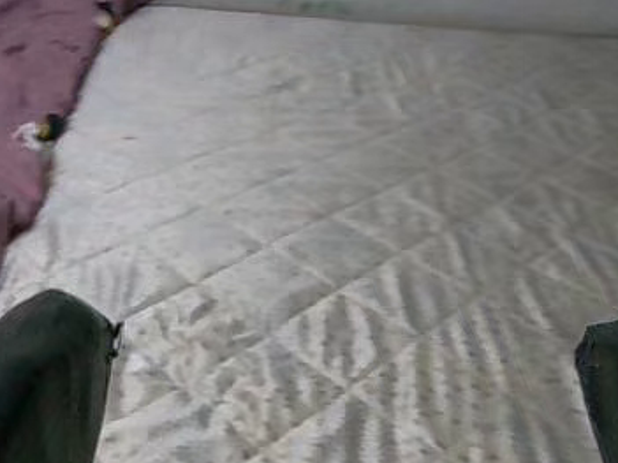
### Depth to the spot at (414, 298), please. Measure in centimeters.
That's 69.5 cm.

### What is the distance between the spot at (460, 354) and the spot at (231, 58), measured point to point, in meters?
Roughly 0.685 m in a straight line.

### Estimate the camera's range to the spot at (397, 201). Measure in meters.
The spot at (397, 201) sits about 0.839 m away.

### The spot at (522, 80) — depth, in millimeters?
Close to 1175 mm.

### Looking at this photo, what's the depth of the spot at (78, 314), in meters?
The camera is 0.090 m from the spot at (78, 314).

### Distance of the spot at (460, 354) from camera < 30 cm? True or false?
False.

